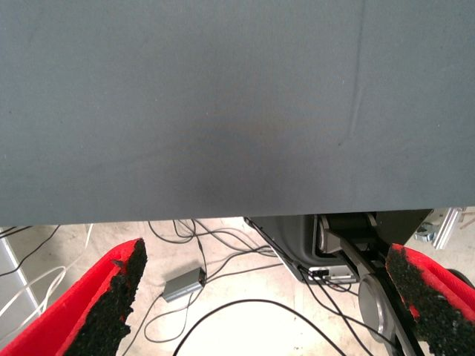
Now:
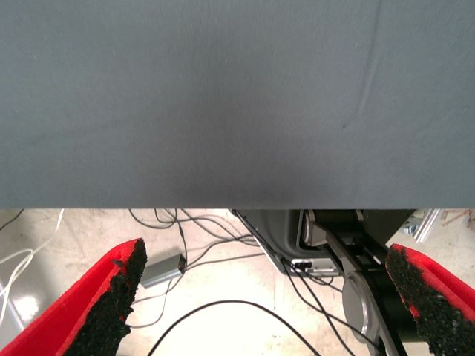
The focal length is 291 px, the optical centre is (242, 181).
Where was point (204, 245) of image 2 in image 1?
[222, 257]
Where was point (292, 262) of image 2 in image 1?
[310, 269]
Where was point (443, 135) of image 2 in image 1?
[424, 147]
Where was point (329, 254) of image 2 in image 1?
[345, 260]
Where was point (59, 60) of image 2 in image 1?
[114, 108]
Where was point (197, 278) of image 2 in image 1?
[217, 291]
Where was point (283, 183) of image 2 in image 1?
[292, 193]
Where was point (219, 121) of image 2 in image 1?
[238, 146]
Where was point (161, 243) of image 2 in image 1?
[181, 257]
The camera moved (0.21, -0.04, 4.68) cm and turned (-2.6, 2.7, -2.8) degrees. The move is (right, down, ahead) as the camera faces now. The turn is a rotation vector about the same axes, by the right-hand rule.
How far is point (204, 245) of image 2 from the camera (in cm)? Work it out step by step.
In image 1: (222, 257)
Lens distortion: small
With the camera's turn undone = (222, 257) rotated by (2.6, -2.7, 2.8) degrees = (205, 242)
Parallax in y = 242 - 245 = -3 px, too small to triangulate
Estimated depth ≈ 142.1 cm
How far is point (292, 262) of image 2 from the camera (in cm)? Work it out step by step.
In image 1: (310, 269)
Lens distortion: small
With the camera's turn undone = (310, 269) rotated by (2.6, -2.7, 2.8) degrees = (291, 257)
Parallax in y = 257 - 262 = -5 px, too small to triangulate
Estimated depth ≈ 100.9 cm
